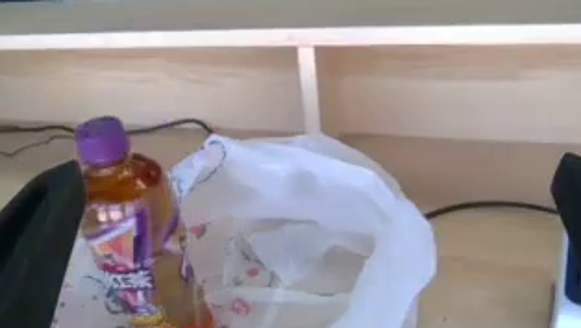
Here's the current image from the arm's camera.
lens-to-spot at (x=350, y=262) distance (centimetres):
52
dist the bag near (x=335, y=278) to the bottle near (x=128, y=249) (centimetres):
23
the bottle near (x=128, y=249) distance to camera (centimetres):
33
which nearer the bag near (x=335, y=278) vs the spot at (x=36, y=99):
bag near (x=335, y=278)
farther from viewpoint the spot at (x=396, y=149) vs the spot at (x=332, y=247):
spot at (x=396, y=149)
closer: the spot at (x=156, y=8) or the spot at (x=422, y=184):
spot at (x=422, y=184)
